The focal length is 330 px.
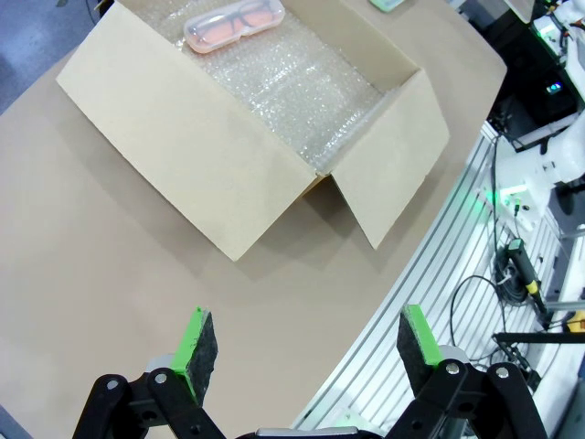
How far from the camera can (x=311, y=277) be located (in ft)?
1.395

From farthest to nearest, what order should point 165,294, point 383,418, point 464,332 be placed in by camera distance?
1. point 464,332
2. point 383,418
3. point 165,294

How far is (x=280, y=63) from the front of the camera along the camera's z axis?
0.460 m

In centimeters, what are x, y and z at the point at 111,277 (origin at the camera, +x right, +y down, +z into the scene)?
(-21.5, 6.3, 35.2)

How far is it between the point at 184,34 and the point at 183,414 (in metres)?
0.505

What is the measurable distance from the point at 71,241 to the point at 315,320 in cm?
32.6

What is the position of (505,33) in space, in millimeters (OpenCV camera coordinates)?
(1209, -1080, 1366)

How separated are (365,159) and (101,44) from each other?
35.0 centimetres

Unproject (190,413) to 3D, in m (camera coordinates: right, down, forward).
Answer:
(-0.028, 0.051, 0.077)

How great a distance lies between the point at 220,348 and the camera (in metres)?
0.376

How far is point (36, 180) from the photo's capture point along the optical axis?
33.8 cm

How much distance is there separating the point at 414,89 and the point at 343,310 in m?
0.315

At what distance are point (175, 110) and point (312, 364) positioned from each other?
350 mm

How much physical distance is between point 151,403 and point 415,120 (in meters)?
0.436

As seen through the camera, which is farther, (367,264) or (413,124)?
(367,264)

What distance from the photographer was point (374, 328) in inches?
23.49

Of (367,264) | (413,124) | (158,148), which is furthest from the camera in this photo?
(367,264)

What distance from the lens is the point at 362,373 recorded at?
57.4cm

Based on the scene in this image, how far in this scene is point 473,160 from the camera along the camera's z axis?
761 millimetres

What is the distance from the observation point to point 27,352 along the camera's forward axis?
298 mm

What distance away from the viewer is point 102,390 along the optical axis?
0.269ft

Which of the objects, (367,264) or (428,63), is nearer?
(367,264)

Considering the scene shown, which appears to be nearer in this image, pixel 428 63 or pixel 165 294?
pixel 165 294
